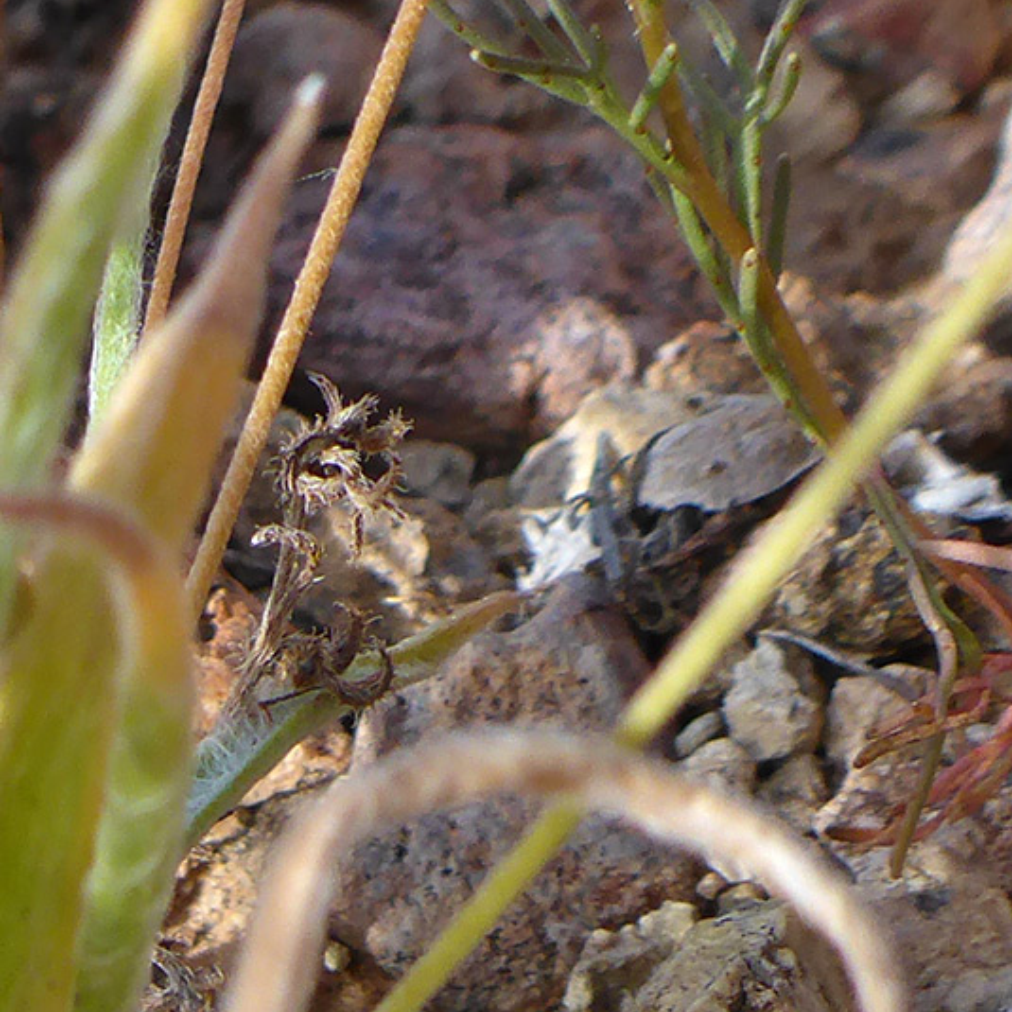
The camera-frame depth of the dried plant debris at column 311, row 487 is 0.154 m.
